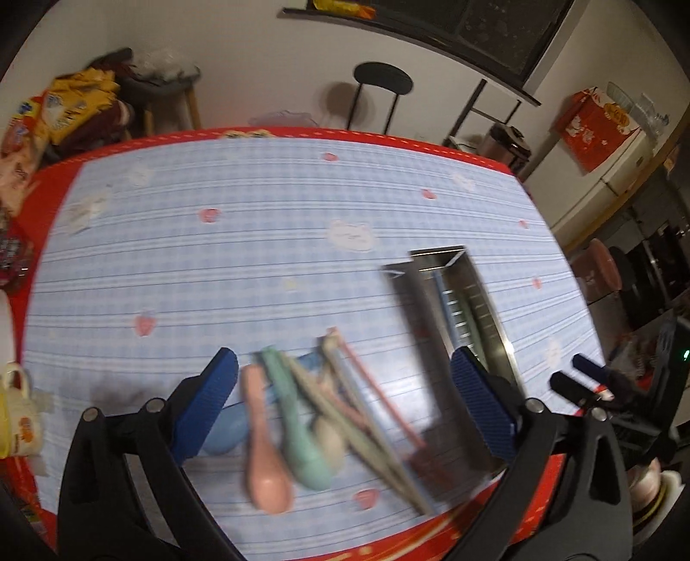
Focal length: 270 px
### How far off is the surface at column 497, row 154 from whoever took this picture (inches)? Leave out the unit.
43.8

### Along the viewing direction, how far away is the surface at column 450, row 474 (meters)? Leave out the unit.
0.220

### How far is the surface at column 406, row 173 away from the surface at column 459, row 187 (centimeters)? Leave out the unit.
12.5

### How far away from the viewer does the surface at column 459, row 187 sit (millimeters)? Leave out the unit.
484

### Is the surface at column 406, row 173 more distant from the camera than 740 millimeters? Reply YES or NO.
NO

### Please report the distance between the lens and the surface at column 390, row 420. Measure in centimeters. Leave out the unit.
24.2

